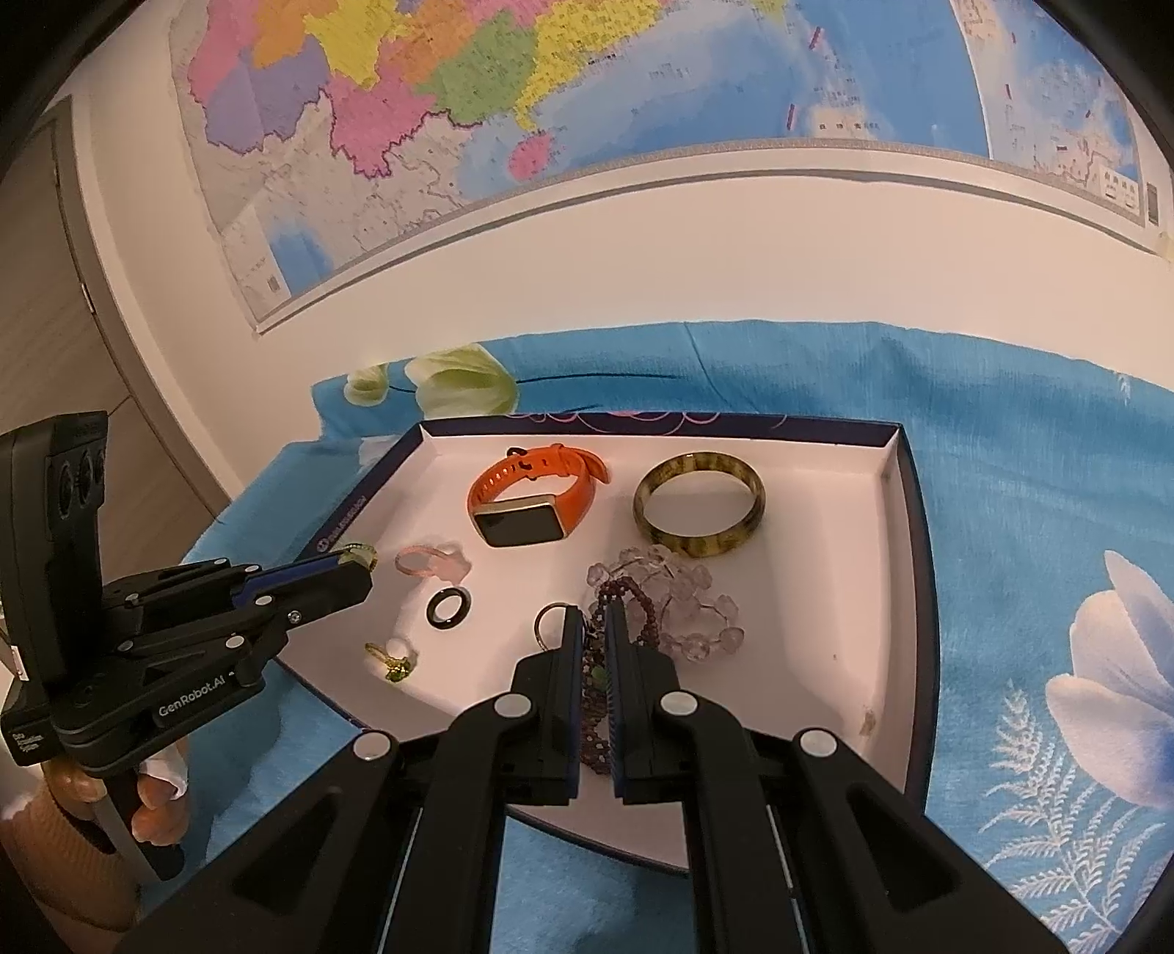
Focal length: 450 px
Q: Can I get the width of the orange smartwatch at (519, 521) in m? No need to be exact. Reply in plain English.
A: About 0.07 m across.
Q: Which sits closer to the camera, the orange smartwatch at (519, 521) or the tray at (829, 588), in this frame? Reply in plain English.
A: The tray is closer to the camera.
